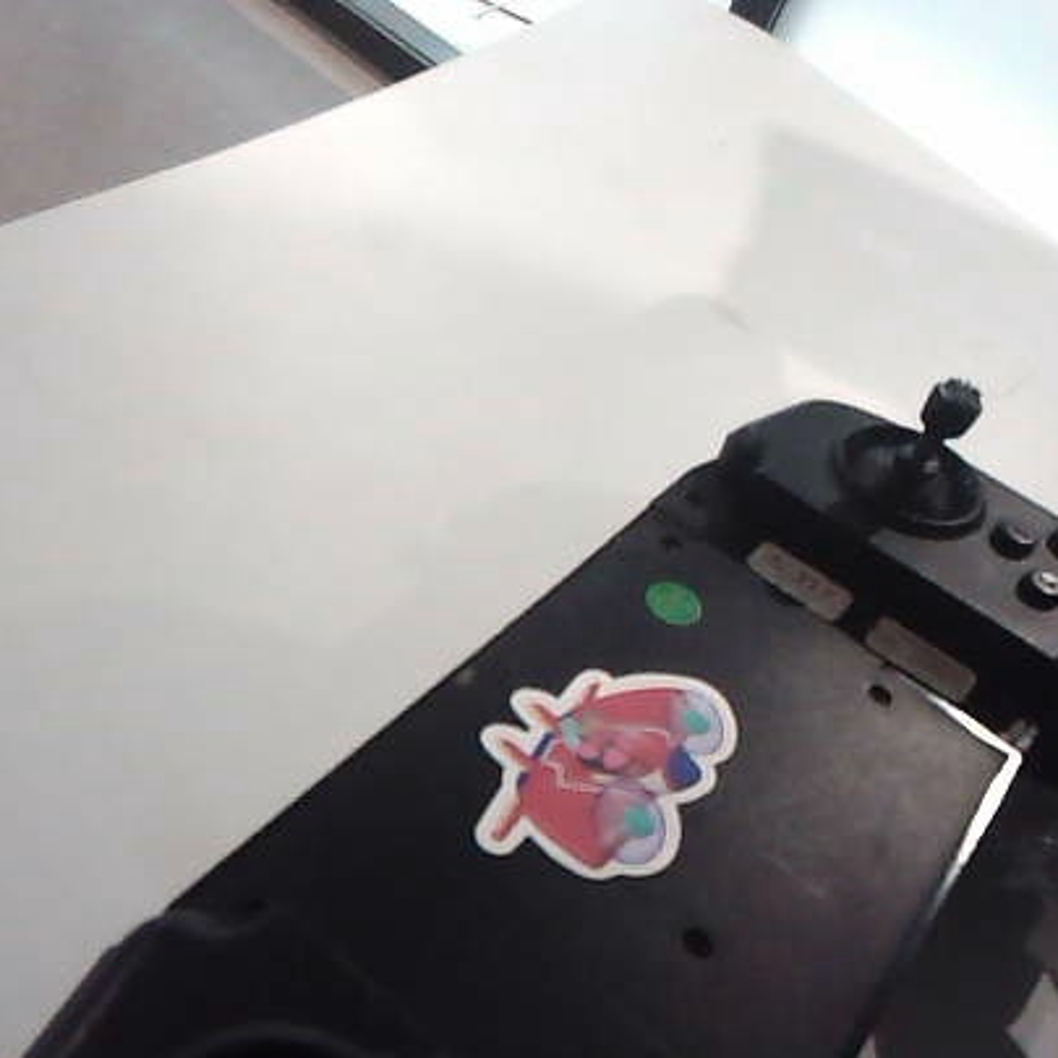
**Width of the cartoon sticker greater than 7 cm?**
no

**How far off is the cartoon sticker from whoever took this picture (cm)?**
18.1 cm

